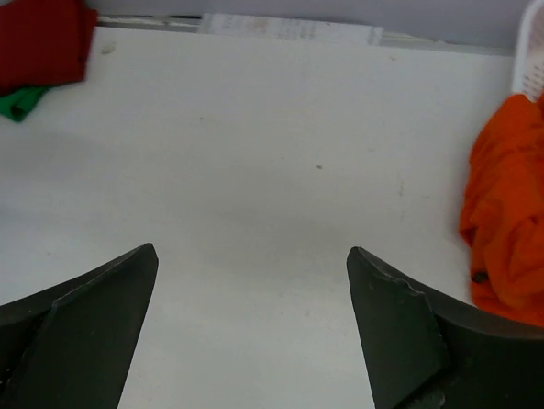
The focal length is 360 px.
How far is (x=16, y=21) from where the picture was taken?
0.670 metres

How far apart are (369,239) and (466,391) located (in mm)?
394

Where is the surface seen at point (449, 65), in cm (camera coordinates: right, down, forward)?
(25.3, -19.7, 51.8)

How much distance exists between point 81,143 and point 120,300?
0.577m

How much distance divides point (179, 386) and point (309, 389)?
159 mm

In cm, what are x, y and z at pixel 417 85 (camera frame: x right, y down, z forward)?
(20.8, -16.8, 51.7)

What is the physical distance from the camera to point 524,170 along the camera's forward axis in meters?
0.354

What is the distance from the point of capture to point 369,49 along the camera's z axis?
1.831 ft

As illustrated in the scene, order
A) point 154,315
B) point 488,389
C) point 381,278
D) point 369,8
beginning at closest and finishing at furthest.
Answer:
point 488,389 → point 381,278 → point 154,315 → point 369,8

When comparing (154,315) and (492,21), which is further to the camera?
(492,21)

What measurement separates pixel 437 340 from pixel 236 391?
0.396m

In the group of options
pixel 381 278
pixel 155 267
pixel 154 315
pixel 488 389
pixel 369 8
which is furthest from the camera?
pixel 369 8

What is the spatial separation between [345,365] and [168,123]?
0.439 m

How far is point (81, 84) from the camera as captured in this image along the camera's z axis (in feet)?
2.156

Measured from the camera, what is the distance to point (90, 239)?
0.529 metres

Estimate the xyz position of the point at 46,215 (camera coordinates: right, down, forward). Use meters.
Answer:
(-0.360, 0.018, 0.562)

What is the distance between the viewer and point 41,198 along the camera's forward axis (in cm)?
57.6

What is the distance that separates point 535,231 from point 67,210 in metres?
0.609

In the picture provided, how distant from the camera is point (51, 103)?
65.4cm

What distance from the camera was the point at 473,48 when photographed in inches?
21.42

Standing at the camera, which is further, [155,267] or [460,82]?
[460,82]

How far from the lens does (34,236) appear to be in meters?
0.551

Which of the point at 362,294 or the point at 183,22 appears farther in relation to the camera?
the point at 183,22
